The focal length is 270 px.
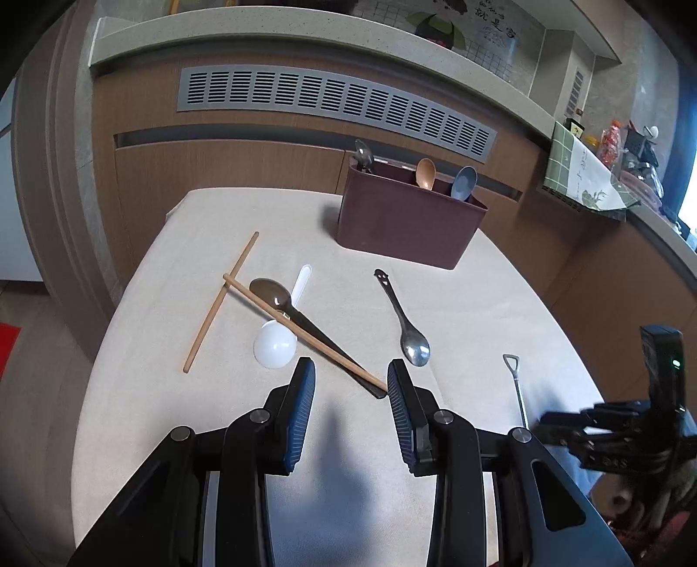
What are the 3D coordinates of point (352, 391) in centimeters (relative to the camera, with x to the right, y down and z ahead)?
(0.2, 7.4, 19.8)

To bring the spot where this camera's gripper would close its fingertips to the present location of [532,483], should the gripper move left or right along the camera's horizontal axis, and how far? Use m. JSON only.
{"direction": "right", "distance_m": 0.048}

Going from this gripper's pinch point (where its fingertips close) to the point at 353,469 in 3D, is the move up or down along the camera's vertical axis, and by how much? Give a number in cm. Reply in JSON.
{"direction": "down", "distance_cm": 8.1}

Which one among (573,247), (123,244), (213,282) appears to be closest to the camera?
(213,282)

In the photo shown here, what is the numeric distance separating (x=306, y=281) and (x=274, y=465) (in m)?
0.23

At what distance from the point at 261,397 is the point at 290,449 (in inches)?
4.69

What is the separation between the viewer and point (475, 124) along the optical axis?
0.40 metres

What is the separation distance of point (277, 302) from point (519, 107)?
1.844 ft

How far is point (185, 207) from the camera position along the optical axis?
0.34m

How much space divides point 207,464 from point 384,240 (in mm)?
313

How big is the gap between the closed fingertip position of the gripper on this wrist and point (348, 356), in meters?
0.09

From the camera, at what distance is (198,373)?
6.84 inches

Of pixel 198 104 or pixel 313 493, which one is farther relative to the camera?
pixel 198 104

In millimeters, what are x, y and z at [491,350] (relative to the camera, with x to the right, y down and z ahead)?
(158, 62, 264)

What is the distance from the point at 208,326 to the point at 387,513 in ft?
0.66

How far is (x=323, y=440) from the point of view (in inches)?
6.41

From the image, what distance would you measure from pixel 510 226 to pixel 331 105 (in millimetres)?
514

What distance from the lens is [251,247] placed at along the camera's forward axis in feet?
0.98

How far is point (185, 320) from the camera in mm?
204

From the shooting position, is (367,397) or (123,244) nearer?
(367,397)

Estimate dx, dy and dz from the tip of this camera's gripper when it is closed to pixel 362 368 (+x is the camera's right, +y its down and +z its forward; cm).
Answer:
(1.1, 2.5, 8.0)

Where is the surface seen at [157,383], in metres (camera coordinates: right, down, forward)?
(-0.145, 0.066, 0.156)

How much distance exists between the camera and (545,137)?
0.41 metres

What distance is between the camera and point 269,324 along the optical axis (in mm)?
220

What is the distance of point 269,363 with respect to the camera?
7.75 inches

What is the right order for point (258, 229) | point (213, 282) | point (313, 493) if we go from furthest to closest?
1. point (258, 229)
2. point (213, 282)
3. point (313, 493)
